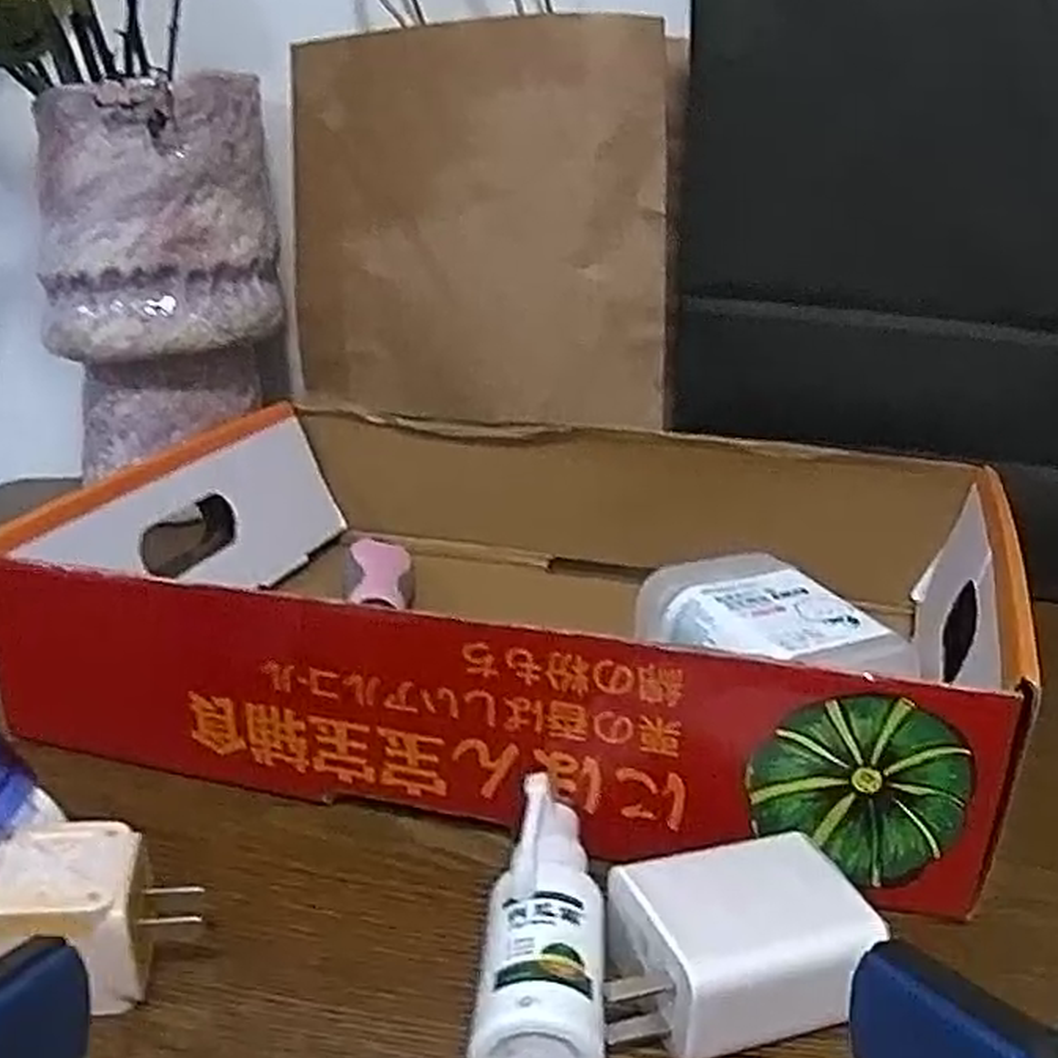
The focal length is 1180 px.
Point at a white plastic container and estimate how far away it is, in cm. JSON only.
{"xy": [747, 605], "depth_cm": 37.5}
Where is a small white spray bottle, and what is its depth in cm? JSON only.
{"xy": [536, 1017], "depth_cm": 22.6}
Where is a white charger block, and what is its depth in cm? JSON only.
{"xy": [754, 939], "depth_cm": 24.3}
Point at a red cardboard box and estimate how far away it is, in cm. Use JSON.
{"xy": [169, 619], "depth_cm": 33.5}
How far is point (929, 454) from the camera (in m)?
0.491
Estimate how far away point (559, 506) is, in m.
0.517
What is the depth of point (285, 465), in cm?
52.7
